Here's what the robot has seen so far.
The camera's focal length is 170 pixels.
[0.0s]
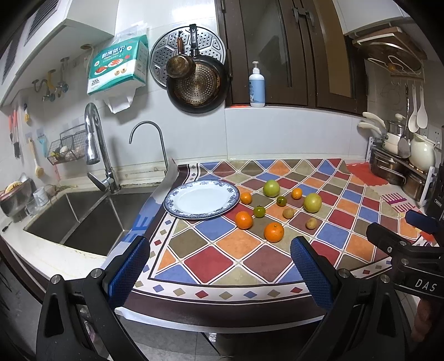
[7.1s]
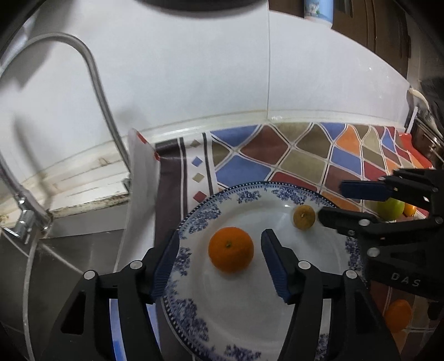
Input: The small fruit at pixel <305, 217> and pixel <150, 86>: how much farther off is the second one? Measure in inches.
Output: 1.7 in
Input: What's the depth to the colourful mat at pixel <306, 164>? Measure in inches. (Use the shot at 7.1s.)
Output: 10.2 in
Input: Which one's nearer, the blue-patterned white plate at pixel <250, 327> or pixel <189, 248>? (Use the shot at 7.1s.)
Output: The blue-patterned white plate at pixel <250, 327>
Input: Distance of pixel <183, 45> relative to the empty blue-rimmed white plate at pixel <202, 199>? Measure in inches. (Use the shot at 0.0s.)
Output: 22.7 in
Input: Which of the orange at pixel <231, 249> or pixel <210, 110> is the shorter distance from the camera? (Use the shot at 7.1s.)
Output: The orange at pixel <231, 249>
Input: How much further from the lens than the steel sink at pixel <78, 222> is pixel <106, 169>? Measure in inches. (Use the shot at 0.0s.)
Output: 5.9 in
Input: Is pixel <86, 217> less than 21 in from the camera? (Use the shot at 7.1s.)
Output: Yes
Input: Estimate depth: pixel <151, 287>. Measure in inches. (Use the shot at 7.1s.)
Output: 2.5 in
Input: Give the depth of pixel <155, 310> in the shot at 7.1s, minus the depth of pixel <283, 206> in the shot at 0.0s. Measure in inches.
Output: -12.0 in
